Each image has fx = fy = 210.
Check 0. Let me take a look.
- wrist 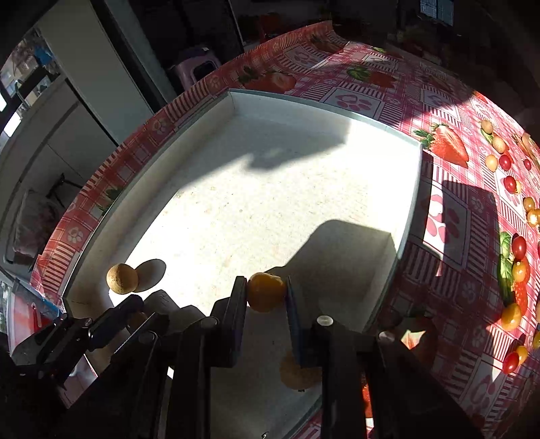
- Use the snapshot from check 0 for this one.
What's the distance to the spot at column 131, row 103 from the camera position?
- I'd estimate 810 mm.
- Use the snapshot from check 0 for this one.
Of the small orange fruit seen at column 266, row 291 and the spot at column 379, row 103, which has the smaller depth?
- That's the small orange fruit seen at column 266, row 291.
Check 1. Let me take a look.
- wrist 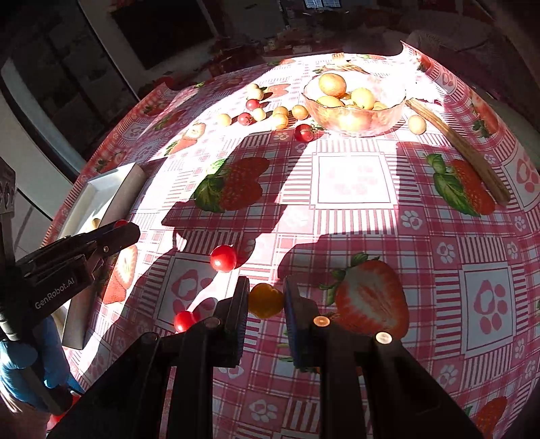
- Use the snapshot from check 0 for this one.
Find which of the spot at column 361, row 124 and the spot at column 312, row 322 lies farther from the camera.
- I think the spot at column 361, row 124.
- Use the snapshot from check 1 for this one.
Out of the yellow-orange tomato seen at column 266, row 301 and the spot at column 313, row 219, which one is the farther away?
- Probably the spot at column 313, row 219.
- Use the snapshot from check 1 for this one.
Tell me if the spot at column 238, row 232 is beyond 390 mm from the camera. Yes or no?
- no
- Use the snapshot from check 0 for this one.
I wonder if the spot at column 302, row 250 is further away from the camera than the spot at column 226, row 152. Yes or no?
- no
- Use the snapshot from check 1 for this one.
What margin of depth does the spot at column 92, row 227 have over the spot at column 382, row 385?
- My estimate is 194 mm.
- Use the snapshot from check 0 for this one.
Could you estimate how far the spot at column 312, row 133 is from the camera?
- The depth is 188 mm.
